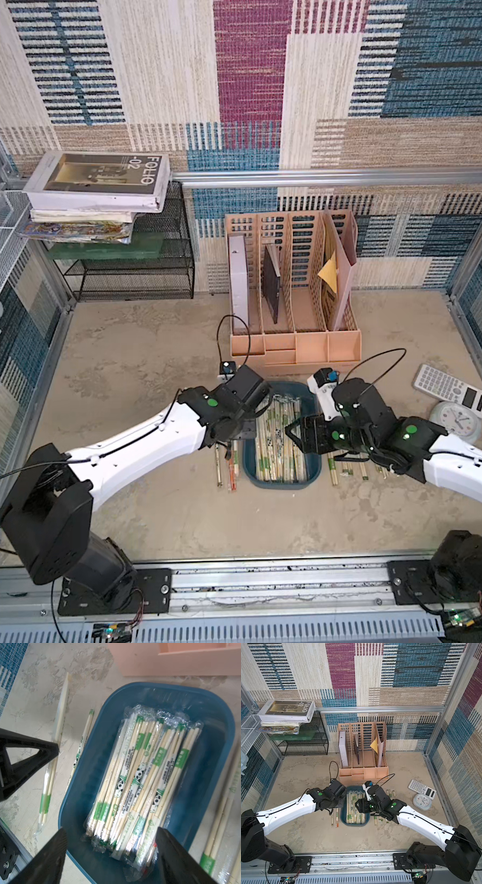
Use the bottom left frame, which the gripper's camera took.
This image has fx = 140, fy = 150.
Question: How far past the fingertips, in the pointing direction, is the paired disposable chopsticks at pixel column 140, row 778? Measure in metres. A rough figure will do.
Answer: 0.12 m

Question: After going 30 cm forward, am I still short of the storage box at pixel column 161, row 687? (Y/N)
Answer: N

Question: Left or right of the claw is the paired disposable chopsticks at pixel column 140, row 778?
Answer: Right

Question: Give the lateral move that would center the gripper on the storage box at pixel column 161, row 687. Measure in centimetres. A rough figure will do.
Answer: 6 cm to the right

